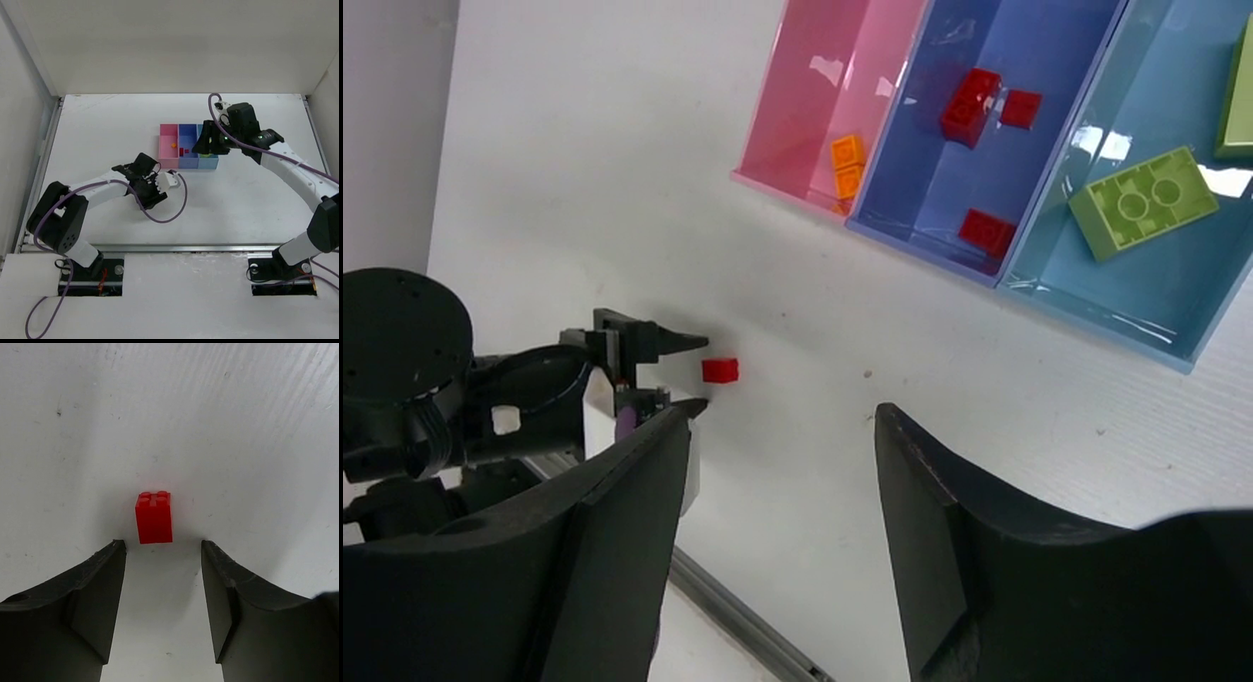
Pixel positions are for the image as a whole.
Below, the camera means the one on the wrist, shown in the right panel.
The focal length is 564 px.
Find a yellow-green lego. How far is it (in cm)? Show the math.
Location: (1143, 202)
Edge pixels: (1128, 168), (1156, 235)
Size in pixels = sqrt((1156 - 1128)^2 + (235 - 168)^2) = 73 px
Real size: about 3.2 cm
Distance = focal length * real size / size in pixels = 564 * 3.2 / 73 = 24.7 cm
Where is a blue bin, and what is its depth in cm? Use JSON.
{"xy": [934, 171], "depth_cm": 30.5}
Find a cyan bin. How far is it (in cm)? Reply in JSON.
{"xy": [1110, 292], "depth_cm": 26.8}
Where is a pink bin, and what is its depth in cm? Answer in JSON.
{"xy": [812, 84], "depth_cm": 30.9}
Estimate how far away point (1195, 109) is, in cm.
24.2
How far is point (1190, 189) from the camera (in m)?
0.238
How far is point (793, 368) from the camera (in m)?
0.373
